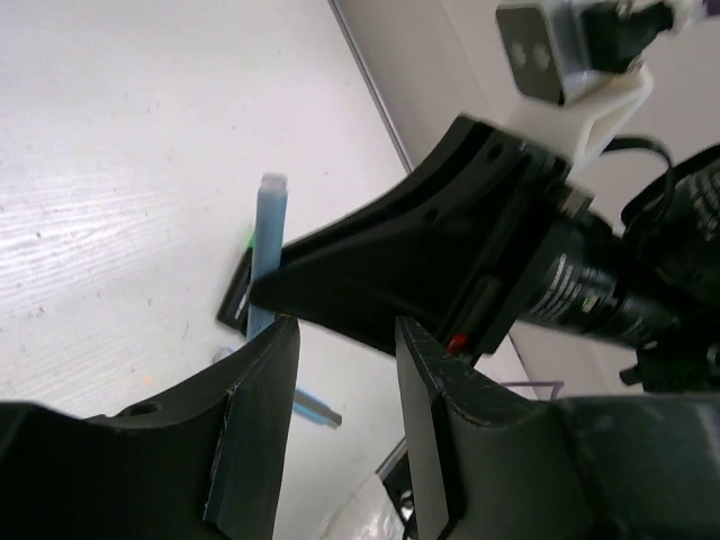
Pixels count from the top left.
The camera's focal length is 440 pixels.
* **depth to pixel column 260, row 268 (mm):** 177
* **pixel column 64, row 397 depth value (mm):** 271
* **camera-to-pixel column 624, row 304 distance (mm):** 198
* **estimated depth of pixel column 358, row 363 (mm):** 468
